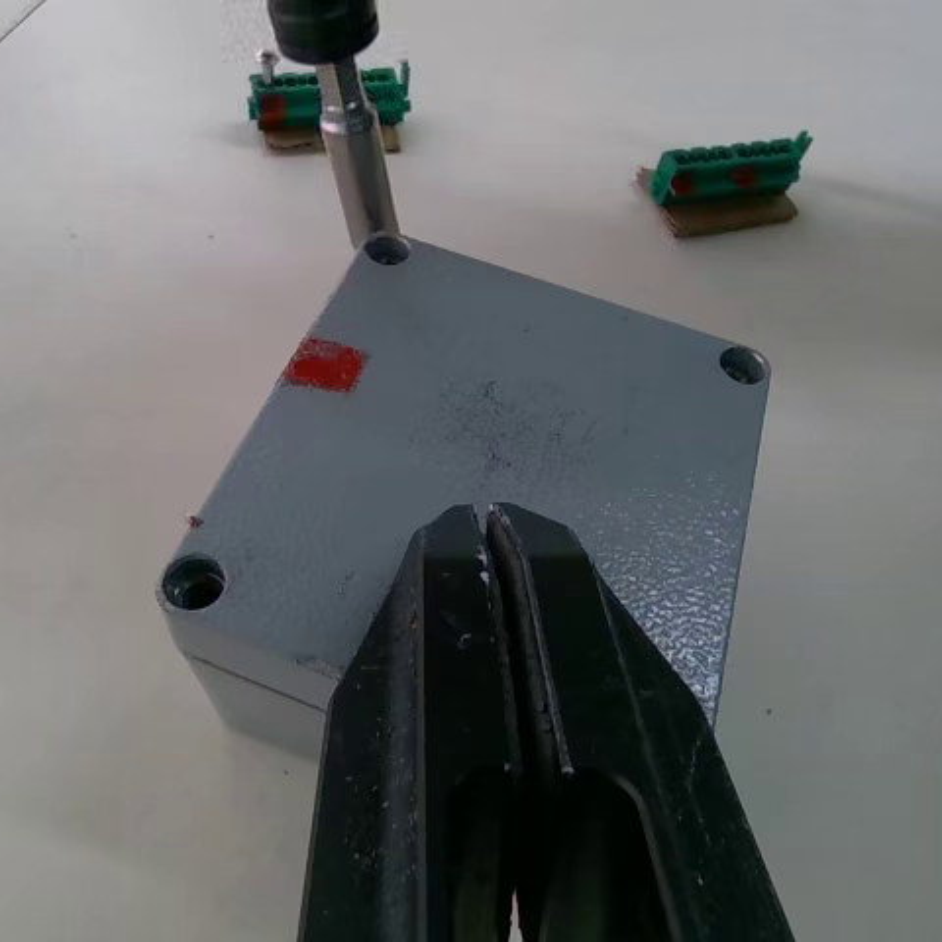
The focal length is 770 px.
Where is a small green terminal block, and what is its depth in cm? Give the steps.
Pixel: (697, 175)
Edges: (651, 182), (798, 162)
Size in pixels = sqrt((798 - 651)^2 + (182 - 162)^2) = 148 px
Actual size ≈ 4.4 cm
Depth = focal length * actual size / size in pixels = 770 * 4.4 / 148 = 22.9 cm
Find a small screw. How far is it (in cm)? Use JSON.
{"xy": [265, 69], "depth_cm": 24.5}
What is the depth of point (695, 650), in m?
0.099
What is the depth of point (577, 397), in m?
0.120
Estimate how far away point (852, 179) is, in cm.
27.2
